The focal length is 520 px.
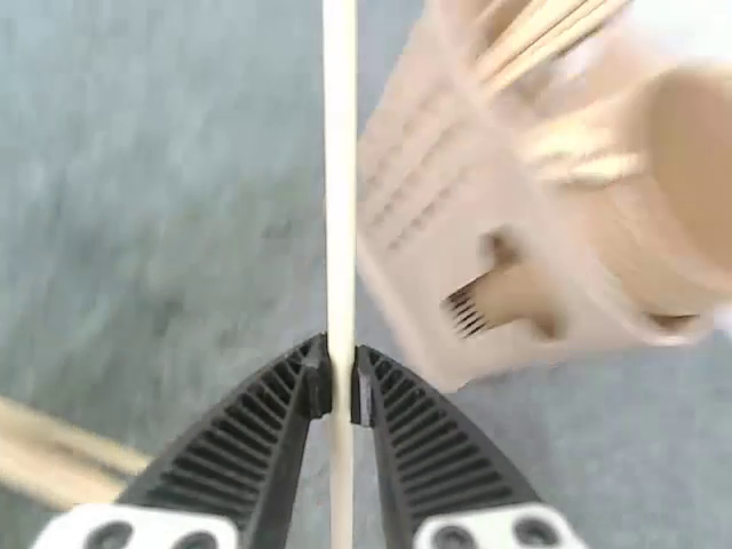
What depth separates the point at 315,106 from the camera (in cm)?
35.4

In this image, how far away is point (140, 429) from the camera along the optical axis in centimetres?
25.9

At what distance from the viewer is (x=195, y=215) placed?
0.996 ft

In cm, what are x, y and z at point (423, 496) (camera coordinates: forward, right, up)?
(8.5, 1.0, -3.7)

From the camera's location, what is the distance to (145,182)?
0.303 metres

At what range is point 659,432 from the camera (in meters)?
0.340

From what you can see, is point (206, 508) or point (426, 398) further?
point (426, 398)

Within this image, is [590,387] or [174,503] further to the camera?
[590,387]

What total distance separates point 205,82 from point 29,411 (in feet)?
0.703

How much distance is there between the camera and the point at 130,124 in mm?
312

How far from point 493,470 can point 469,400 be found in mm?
229

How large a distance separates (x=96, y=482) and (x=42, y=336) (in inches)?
3.03

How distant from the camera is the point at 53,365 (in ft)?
0.848

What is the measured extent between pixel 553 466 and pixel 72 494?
0.844 ft

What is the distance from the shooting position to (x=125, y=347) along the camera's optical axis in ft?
0.886

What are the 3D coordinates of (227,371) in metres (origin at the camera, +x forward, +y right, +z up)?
(0.278, -0.071, -0.054)

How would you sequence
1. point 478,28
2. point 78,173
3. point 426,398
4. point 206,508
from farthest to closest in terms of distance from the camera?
point 78,173
point 478,28
point 426,398
point 206,508

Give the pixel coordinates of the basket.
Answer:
(458, 262)
